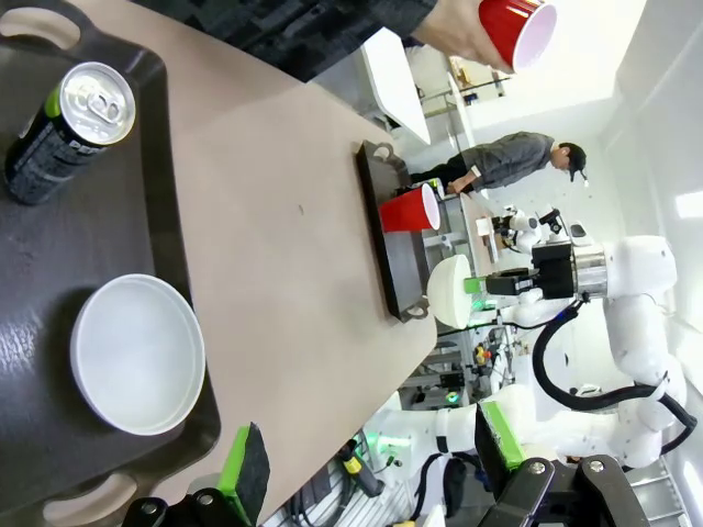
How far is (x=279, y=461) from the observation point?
0.449 metres

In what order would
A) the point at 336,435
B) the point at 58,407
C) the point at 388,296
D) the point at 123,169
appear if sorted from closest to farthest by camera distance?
1. the point at 58,407
2. the point at 123,169
3. the point at 336,435
4. the point at 388,296

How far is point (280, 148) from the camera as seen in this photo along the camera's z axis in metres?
0.574

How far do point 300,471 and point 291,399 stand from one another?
101 mm

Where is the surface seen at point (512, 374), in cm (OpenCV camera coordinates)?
(115.9, 70.5, 250.5)

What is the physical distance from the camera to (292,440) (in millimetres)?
479

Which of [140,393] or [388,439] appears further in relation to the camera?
[388,439]

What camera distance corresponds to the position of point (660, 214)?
2890mm

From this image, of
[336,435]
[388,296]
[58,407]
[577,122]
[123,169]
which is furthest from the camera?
[577,122]

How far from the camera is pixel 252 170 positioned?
19.92 inches

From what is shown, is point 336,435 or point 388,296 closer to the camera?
point 336,435

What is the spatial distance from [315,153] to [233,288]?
1.081 ft

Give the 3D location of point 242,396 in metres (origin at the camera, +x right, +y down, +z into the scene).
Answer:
(-0.113, 0.139, 0.421)

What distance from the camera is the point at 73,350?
0.234 meters

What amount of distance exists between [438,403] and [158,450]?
2.727 metres

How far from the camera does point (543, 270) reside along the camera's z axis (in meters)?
0.515

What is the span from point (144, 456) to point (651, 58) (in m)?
4.258

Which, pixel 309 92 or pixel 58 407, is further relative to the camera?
pixel 309 92

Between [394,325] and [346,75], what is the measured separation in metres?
0.668

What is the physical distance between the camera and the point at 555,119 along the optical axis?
11.780ft

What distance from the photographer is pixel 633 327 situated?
1.482 ft

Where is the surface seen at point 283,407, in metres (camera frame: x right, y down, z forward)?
(-0.074, 0.171, 0.478)

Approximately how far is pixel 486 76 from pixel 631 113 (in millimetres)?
1581
